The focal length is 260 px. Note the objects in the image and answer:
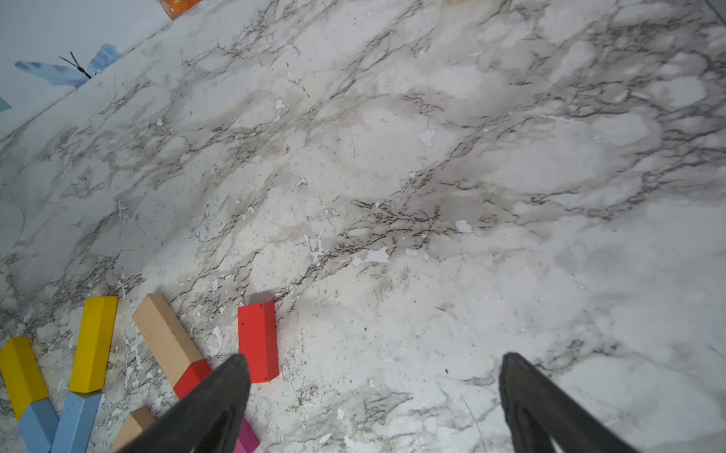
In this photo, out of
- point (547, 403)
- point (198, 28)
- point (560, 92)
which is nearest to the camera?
point (547, 403)

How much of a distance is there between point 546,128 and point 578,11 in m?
0.099

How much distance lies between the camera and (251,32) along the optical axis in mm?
315

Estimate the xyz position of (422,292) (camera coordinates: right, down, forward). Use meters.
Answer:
(0.048, 0.049, 0.208)

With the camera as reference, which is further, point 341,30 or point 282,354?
point 341,30

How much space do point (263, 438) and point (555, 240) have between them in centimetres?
27.9

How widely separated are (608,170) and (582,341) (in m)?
0.114

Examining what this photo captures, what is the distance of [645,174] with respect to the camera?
0.177 metres

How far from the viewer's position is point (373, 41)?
262 millimetres

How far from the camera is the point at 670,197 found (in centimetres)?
17.1

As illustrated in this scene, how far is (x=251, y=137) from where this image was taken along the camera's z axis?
28.7 cm

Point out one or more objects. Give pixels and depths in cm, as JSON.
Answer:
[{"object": "loose red bar", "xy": [257, 341], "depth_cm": 22.6}]

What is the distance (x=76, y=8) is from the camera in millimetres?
356

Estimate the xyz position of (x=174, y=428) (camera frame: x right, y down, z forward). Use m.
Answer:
(-0.047, 0.047, 0.066)

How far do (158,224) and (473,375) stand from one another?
355 mm

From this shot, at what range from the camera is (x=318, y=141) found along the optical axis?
0.856 ft

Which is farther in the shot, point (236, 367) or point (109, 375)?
point (109, 375)

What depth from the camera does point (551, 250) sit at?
18.7 centimetres
